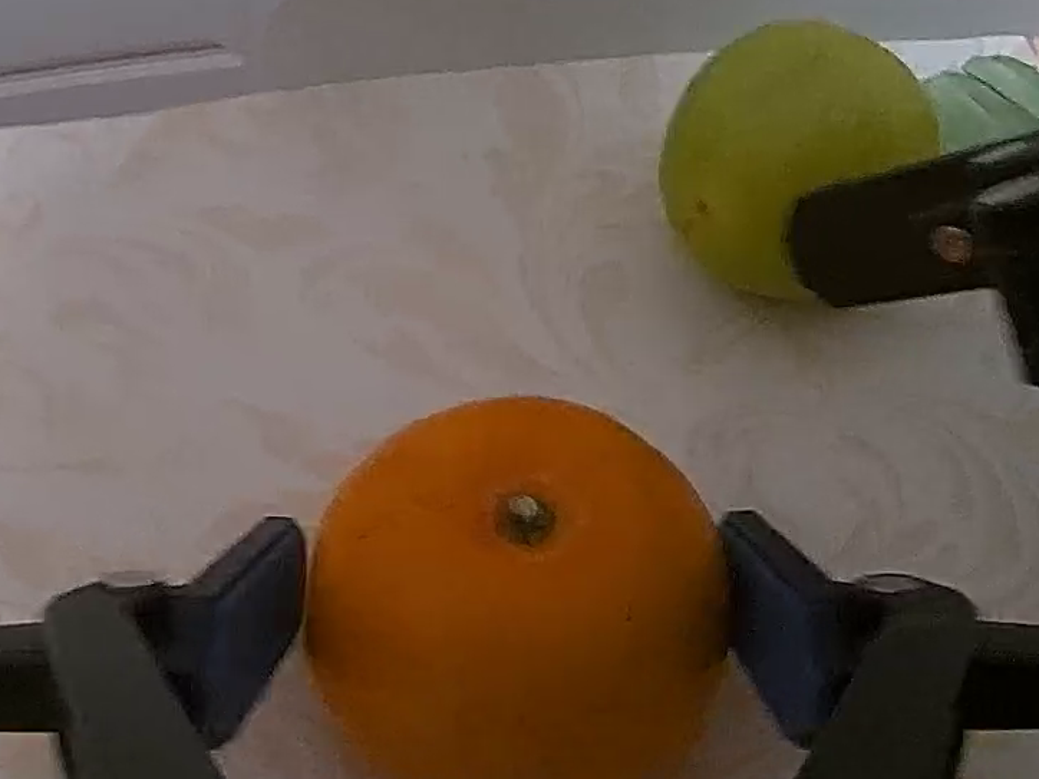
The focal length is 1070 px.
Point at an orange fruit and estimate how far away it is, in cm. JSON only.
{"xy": [514, 606], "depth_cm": 11.7}
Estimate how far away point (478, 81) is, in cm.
25.3
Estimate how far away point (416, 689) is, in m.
0.118
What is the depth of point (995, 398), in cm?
19.5
